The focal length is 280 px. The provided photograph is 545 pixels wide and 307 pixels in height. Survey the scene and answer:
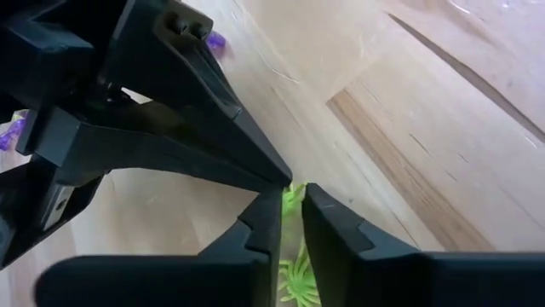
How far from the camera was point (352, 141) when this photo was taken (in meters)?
0.11

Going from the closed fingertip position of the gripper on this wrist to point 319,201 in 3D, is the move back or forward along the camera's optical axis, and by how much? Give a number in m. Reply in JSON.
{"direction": "back", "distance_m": 0.022}

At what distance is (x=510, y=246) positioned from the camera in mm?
83

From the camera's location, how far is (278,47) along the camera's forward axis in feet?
0.46

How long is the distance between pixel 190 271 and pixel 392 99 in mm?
101

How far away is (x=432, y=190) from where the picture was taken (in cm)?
9.5

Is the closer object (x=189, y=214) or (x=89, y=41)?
(x=89, y=41)

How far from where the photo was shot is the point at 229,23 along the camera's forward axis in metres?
0.16

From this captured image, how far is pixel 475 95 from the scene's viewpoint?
9.6cm

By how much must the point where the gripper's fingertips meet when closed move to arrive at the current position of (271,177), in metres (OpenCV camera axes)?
(-0.010, -0.008, 0.002)

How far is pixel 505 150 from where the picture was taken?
8.9 centimetres

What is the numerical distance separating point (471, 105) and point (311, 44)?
0.07m

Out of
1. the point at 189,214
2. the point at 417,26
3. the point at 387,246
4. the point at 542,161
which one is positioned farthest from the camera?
the point at 189,214

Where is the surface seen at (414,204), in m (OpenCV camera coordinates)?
(0.051, 0.018, 0.097)

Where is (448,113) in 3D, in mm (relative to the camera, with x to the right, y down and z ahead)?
(64, -14, 99)

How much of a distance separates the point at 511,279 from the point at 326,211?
1.84 inches

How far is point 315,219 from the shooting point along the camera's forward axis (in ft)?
0.28

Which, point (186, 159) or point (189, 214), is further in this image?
point (189, 214)

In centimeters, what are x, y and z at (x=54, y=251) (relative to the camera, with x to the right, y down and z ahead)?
(-14.9, 6.8, 18.7)

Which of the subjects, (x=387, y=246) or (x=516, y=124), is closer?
(x=387, y=246)

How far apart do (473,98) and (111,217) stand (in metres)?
0.19

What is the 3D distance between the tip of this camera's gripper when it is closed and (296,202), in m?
0.007

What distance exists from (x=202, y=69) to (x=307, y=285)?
9.0 cm

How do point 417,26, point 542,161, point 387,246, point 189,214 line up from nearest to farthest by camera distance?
1. point 387,246
2. point 542,161
3. point 417,26
4. point 189,214

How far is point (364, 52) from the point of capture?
0.388 ft

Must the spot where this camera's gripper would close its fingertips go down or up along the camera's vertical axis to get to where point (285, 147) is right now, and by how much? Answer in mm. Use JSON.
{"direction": "up", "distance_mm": 21}

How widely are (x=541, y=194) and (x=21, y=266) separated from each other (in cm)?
29.8
